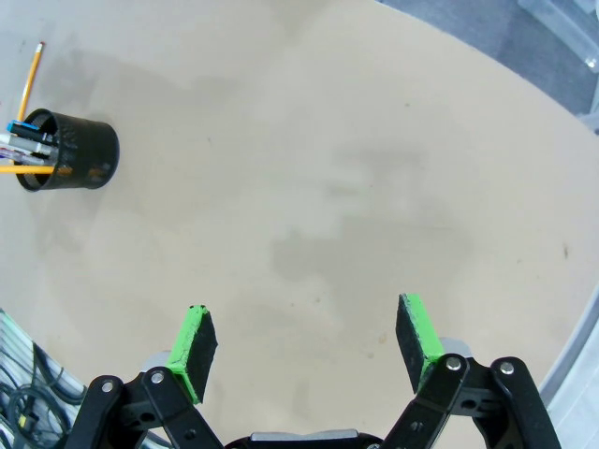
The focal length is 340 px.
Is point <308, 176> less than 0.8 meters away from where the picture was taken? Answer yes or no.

Yes

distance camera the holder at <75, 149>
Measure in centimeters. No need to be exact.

Approx. 27 centimeters

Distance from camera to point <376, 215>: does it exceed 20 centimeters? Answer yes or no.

Yes

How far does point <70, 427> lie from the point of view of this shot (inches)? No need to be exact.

Approx. 23 inches

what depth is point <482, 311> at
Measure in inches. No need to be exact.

Approx. 12 inches

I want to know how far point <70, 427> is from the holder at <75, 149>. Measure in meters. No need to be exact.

Approx. 0.71 meters

